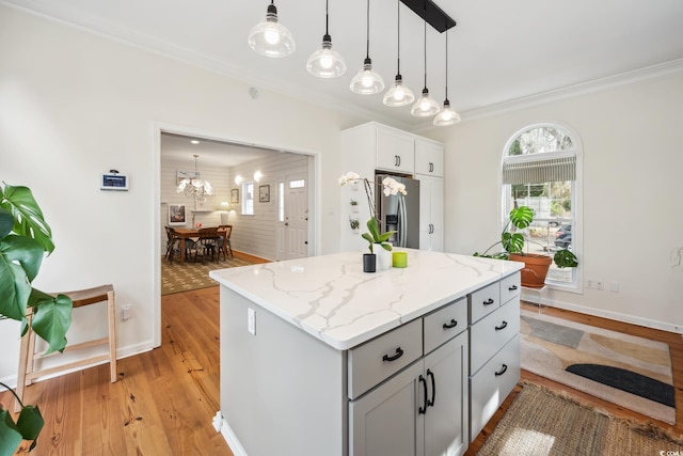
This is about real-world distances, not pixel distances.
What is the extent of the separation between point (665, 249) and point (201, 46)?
5.09 metres

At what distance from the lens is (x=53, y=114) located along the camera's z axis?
2238 millimetres

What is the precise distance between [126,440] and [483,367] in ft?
6.65

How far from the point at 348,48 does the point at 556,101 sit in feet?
9.26

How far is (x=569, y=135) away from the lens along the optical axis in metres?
3.70

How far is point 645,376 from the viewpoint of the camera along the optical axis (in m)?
2.26

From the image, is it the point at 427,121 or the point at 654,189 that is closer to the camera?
the point at 654,189

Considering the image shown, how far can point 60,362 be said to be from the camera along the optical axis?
7.66 ft

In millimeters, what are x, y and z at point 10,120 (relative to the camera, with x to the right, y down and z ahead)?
(-2343, -762, 2094)

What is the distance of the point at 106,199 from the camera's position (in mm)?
2463

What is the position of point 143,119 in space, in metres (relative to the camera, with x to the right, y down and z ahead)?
(-1.75, -0.96, 2.61)

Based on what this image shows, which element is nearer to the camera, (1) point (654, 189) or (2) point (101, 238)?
(2) point (101, 238)

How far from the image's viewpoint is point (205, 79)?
2.95 metres

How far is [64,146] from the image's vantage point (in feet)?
7.48

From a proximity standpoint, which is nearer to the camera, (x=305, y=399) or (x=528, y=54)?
(x=305, y=399)

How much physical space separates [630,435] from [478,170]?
11.4 feet

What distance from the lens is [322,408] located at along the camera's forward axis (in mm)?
1007

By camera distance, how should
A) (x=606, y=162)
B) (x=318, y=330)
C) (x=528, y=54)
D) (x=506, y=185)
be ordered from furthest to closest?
(x=506, y=185) > (x=606, y=162) > (x=528, y=54) > (x=318, y=330)

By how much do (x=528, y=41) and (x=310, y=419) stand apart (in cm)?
335

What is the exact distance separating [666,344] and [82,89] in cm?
560

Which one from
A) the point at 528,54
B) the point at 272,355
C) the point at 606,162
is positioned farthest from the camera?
the point at 606,162

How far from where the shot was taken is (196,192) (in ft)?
26.5

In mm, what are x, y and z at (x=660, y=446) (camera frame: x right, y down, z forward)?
(1716, 1179, 1596)
